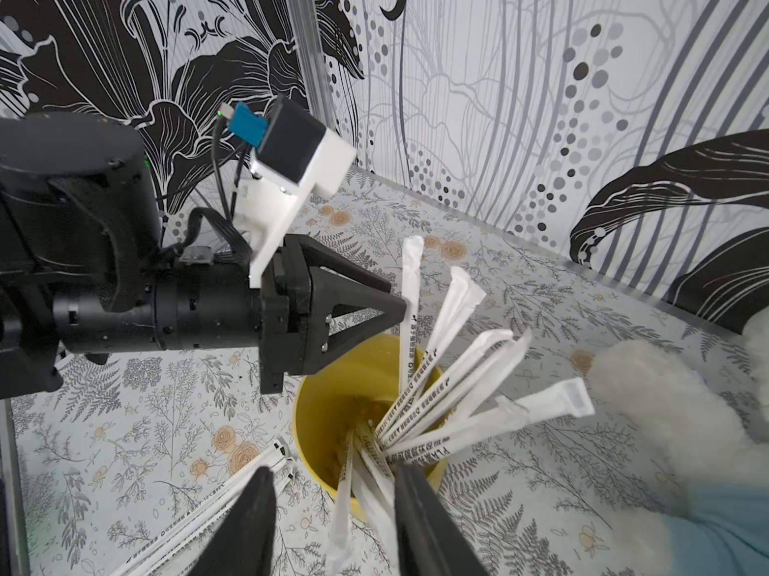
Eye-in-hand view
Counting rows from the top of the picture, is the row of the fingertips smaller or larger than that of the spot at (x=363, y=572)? smaller
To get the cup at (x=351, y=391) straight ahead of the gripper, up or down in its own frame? down
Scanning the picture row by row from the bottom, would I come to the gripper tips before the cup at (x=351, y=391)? yes
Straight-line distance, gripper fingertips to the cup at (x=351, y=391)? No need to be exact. 23 cm
